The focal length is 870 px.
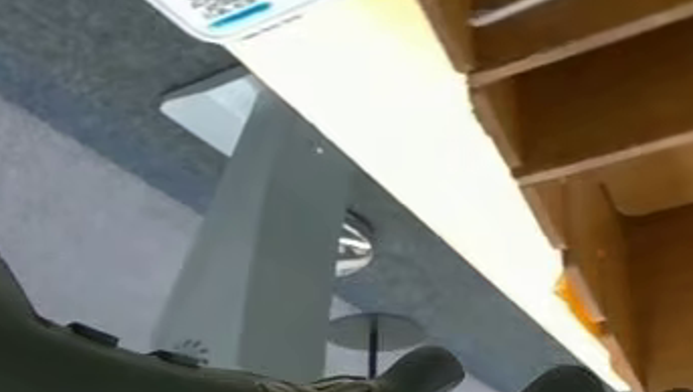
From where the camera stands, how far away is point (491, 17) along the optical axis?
0.511 ft

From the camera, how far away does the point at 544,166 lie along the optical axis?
0.163 meters

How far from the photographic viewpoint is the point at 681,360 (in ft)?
0.648

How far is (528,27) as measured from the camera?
15.1cm

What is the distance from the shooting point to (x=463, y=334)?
8.571ft
